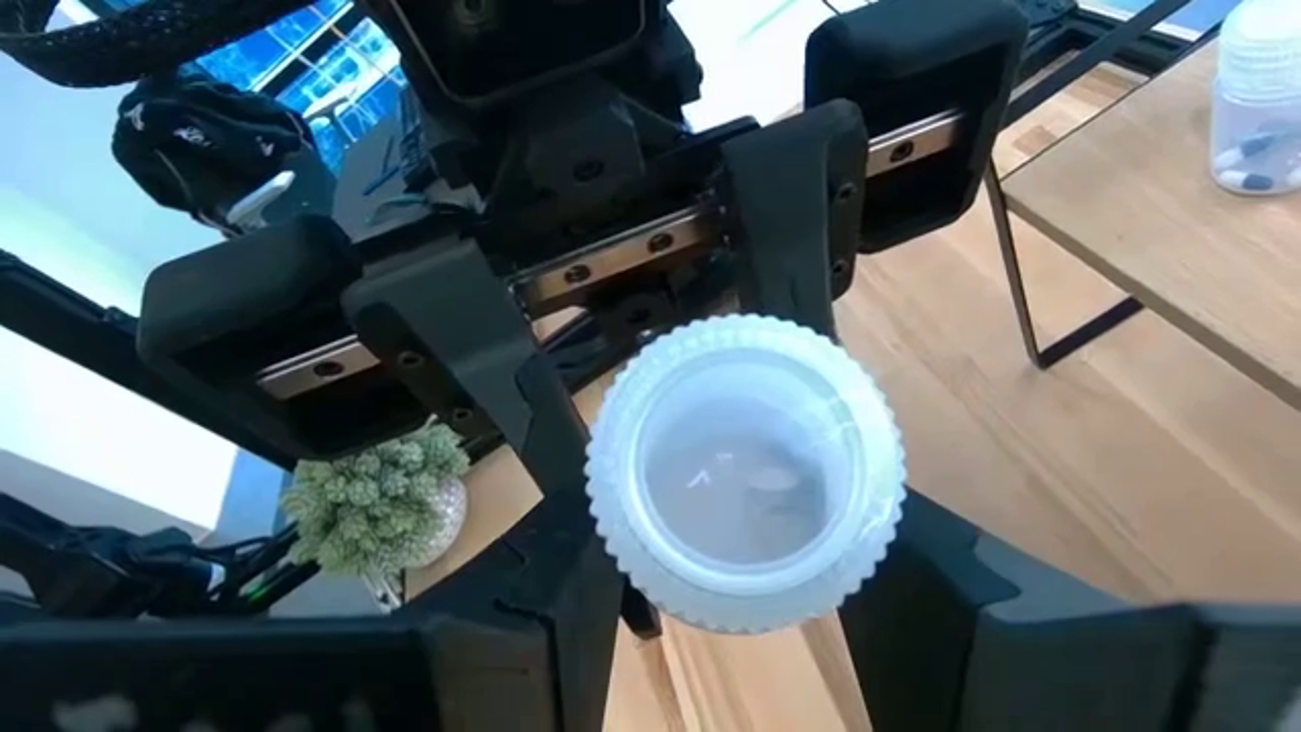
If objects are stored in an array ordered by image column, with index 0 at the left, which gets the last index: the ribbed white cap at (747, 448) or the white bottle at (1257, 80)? the white bottle
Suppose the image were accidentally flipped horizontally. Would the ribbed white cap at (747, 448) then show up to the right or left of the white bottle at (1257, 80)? right
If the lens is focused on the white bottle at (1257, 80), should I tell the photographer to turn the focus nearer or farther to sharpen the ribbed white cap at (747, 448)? nearer
